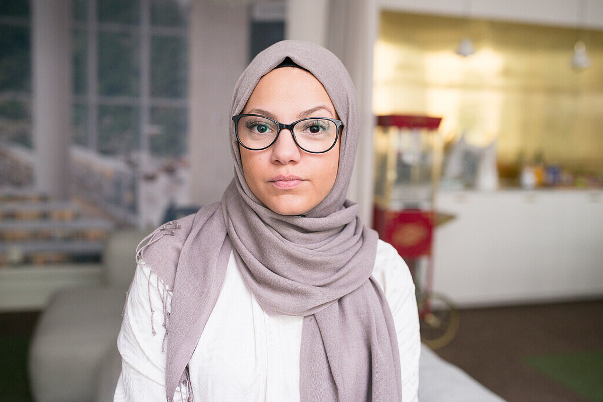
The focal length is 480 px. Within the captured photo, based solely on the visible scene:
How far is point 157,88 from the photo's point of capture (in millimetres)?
3966

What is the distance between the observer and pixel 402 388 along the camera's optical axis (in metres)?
1.09

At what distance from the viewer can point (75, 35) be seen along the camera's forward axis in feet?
12.3

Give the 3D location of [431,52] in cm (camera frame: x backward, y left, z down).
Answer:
(-402, -109, -125)

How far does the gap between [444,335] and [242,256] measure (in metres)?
2.65

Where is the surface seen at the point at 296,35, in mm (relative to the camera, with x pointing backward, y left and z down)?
(-2368, 25, -821)

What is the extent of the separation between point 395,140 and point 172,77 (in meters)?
2.01

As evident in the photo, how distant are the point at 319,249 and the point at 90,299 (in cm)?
199

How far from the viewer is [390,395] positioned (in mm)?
1037

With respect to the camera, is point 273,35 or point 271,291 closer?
point 271,291

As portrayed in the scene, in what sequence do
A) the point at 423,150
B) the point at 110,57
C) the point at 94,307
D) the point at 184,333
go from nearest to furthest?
the point at 184,333, the point at 94,307, the point at 423,150, the point at 110,57

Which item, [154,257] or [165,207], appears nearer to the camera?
[154,257]

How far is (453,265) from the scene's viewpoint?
151 inches

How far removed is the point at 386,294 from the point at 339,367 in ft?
0.70

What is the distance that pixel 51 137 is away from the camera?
3.80 meters

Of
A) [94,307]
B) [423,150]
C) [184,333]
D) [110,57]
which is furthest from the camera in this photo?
[110,57]

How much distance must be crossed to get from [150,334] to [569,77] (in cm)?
469

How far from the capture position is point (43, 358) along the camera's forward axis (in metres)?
2.08

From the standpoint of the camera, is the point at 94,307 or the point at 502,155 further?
the point at 502,155

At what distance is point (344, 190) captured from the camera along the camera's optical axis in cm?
112

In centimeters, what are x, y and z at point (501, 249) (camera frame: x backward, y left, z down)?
(-394, -163, 39)

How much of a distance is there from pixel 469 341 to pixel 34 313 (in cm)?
308

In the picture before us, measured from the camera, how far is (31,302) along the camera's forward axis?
11.8ft
